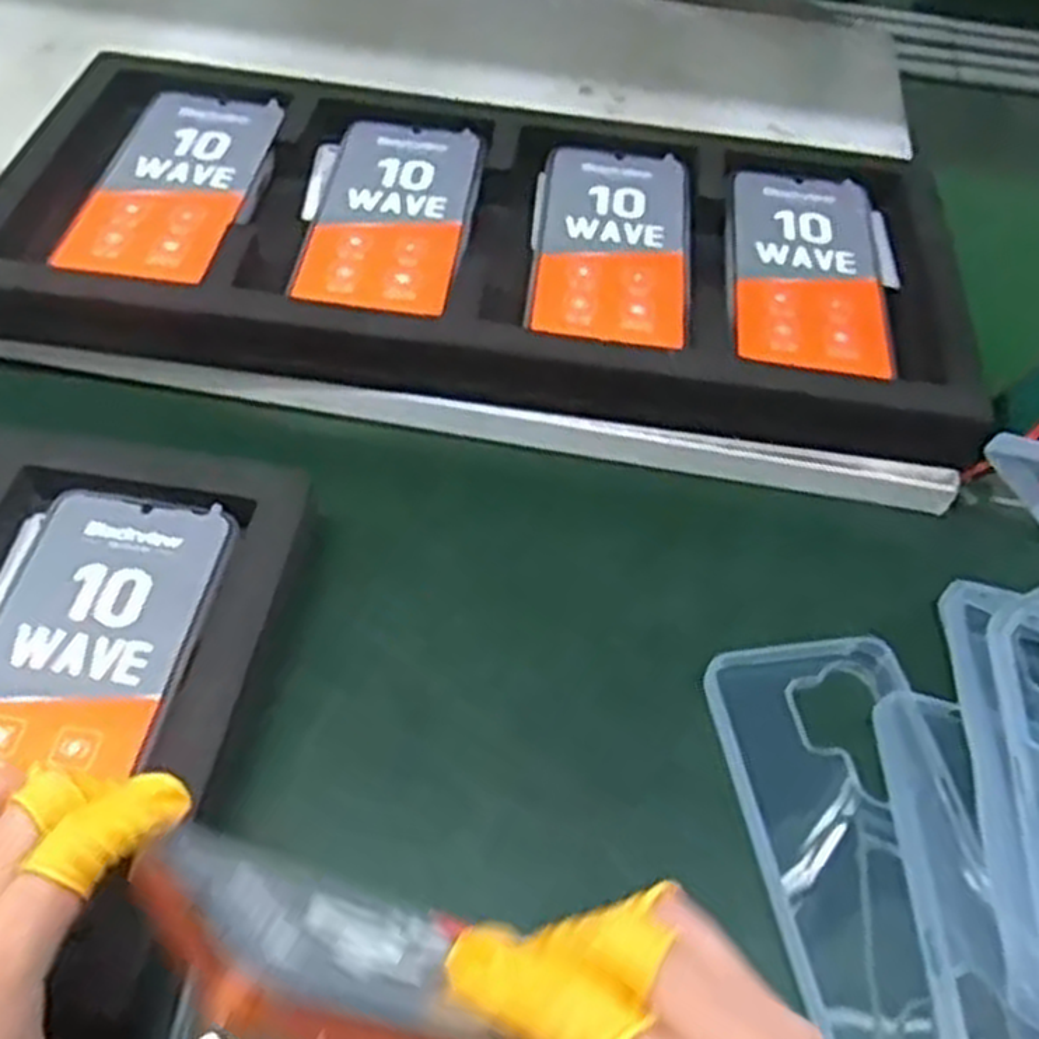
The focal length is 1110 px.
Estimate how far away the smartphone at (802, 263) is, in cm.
57.5
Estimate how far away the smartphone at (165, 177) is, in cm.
58.0
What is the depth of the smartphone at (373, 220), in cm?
57.9
